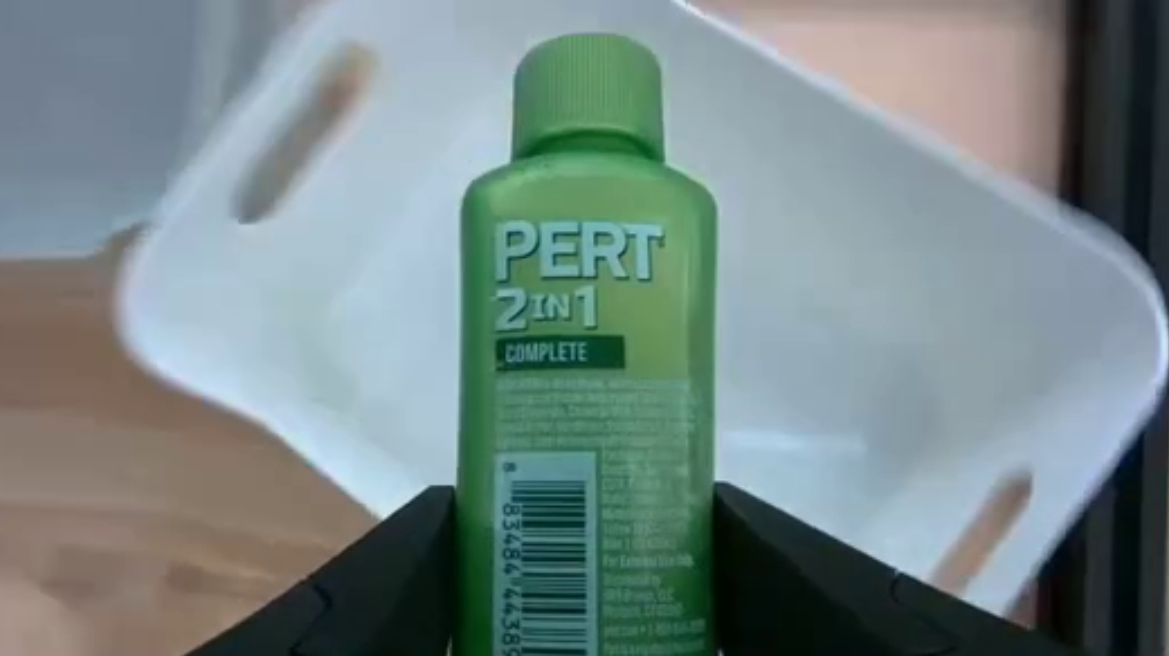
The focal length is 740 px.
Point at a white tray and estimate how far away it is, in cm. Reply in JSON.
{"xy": [902, 340], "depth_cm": 21.4}
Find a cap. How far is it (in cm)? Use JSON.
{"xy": [587, 75], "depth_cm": 9.8}
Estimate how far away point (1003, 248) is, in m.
0.161
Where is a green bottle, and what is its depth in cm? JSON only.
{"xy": [583, 643], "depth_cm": 8.7}
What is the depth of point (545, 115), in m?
0.098
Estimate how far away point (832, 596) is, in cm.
7.0
